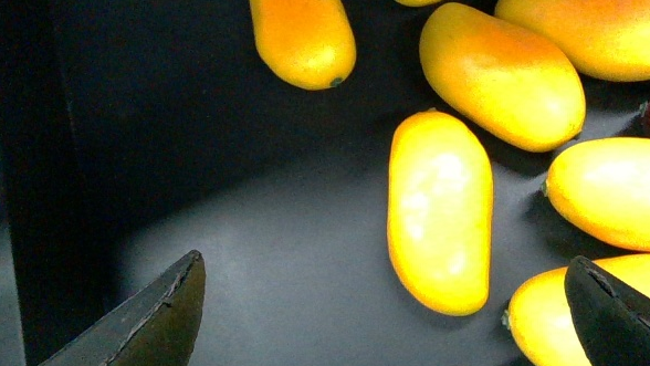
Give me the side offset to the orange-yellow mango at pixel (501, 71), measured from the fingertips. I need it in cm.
8.1cm to the right.

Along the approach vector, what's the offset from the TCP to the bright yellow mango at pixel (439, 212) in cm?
11.8cm.

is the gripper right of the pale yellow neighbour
Nope.

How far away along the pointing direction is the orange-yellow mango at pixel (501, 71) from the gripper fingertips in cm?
17.6cm.

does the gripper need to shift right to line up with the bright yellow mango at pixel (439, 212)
Yep.

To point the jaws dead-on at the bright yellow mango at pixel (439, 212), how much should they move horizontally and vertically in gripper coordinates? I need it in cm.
4.1cm to the right; 6.8cm down.

